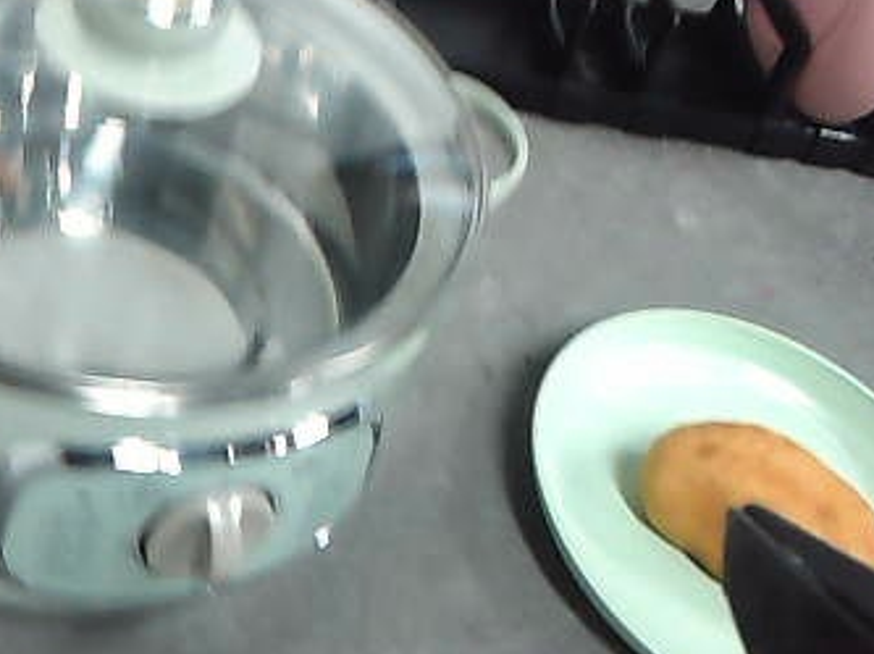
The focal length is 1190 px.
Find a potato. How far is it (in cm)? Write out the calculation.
Pixel: (709, 468)
Edges: (645, 504), (854, 490)
Size in the image = sqrt((854 - 645)**2 + (504 - 490)**2) = 209 px
Actual size ~ 8.0 cm
Depth = focal length * actual size / size in the image = 1190 * 8.0 / 209 = 45.6 cm
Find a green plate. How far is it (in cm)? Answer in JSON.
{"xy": [652, 371], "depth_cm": 55.7}
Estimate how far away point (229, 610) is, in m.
0.43
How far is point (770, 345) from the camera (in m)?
0.57
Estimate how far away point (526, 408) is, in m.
0.53
